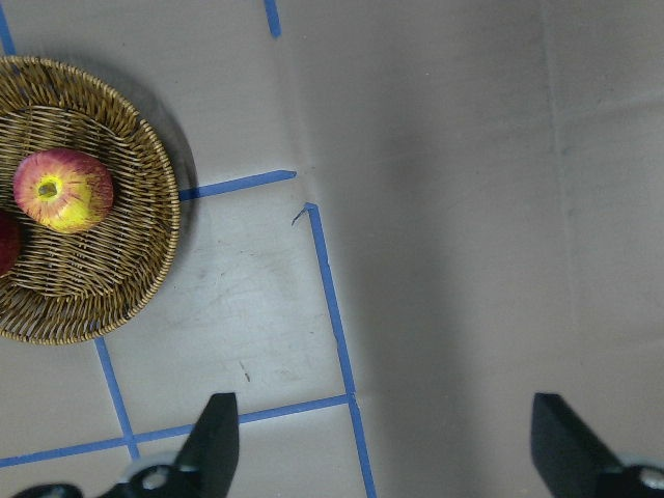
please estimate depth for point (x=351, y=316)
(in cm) 48.7 cm.
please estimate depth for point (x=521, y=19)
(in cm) 42.7 cm.
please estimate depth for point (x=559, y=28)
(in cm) 43.0 cm.
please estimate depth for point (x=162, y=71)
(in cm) 43.1 cm.
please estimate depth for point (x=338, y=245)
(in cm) 47.1 cm.
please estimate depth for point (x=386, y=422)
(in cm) 51.4 cm.
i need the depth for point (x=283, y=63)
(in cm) 43.1 cm.
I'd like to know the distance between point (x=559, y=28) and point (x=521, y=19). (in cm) 3.6 cm.
